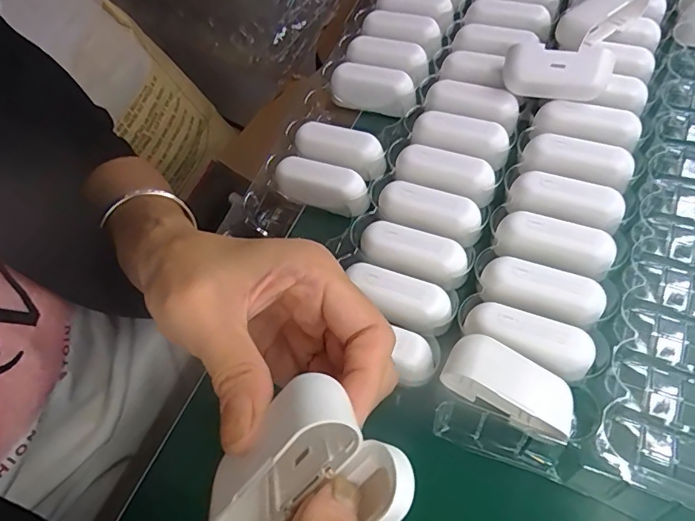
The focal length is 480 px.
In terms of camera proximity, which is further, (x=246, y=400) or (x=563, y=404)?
(x=563, y=404)

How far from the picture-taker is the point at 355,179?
0.309 m

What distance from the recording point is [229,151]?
0.982m

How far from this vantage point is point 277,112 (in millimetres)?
830

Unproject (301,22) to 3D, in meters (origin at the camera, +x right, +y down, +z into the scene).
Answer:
(-0.083, -0.428, 0.864)

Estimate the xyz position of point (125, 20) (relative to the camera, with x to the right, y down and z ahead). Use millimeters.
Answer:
(-343, -371, 742)

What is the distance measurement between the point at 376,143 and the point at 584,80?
0.132 metres

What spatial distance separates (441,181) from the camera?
0.297 metres

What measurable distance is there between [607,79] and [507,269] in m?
0.151

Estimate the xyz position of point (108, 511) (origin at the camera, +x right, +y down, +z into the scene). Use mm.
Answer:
(-150, 157, 301)

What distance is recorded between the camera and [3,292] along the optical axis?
0.228m

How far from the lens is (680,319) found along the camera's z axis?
0.261m

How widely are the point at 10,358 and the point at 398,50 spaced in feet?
1.022

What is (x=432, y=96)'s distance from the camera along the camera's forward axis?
13.10 inches

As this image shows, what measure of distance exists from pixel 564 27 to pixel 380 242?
0.634 feet

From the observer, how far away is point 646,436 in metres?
0.237

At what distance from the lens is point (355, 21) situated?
1.260ft

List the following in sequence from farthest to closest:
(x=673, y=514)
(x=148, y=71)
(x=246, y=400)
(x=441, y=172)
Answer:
1. (x=148, y=71)
2. (x=441, y=172)
3. (x=673, y=514)
4. (x=246, y=400)

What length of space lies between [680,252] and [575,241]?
0.067 metres

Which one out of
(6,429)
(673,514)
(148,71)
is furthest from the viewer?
(148,71)

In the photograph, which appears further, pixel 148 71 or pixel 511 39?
pixel 148 71

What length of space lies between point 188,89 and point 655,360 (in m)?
0.861

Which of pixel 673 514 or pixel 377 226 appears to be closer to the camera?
pixel 673 514
